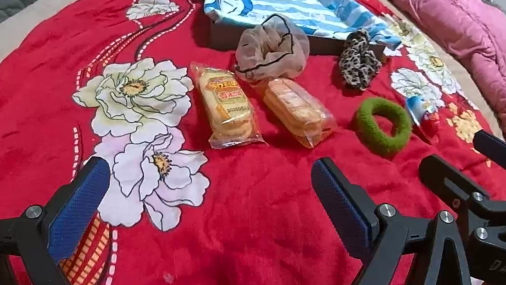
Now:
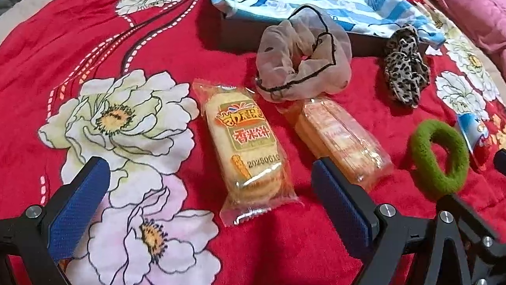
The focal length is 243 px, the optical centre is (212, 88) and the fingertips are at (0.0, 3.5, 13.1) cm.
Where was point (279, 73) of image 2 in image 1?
[252, 61]
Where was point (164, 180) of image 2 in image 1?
[168, 129]
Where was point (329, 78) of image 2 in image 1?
[289, 64]
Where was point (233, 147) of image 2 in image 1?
[217, 101]
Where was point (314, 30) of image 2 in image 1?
[280, 33]
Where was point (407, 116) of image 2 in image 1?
[357, 96]
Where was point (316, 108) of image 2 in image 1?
[277, 83]
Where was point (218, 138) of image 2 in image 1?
[207, 97]
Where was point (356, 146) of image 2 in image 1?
[305, 105]
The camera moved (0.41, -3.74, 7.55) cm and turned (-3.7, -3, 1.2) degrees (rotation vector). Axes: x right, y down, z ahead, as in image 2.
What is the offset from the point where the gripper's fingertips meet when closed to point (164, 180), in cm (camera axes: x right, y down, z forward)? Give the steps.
In image 1: (168, 129)
Lens distortion: too large to triangulate
Depth ~ 15.2 cm
Right of the camera ~ -3.3 cm
Down from the camera ~ 6.2 cm
From the fingertips = (right, down, depth) - fingertips = (-3.3, 6.2, 15.2) - (0.0, 3.5, 13.1) = (-3.3, 2.7, 2.1) cm
Would closing now pinch that exact spot? no
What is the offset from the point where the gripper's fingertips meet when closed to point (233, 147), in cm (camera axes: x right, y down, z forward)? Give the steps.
In image 1: (217, 101)
Lens distortion: small
With the camera's turn undone = (217, 101) rotated by (3.7, 3, -1.2) degrees = (230, 85)
Disparity in y = 85 - 147 = -62 px
Pixels from centre = 85 - 88 = -3 px
Depth = (focal length * move down - pixels from centre * move ahead) / disparity = (243 * (-3.74) - (-3) * 7.55) / (-62) = (-908.82 - (-22.65)) / (-62) = -886.17 / (-62) = 14.3 cm
Right of the camera = (x - centre x) * depth / focal length = (233 - 212) * 14.3 / 243 = 1.2 cm
Down from the camera = (y - centre y) * depth / focal length = (147 - 88) * 14.3 / 243 = 3.5 cm
From the fingertips = (right, down, depth) - fingertips = (1.2, 3.5, 14.3) - (0.0, 3.5, 13.1) = (1.2, 0.0, 1.2) cm
Would closing now pinch that exact spot? maybe
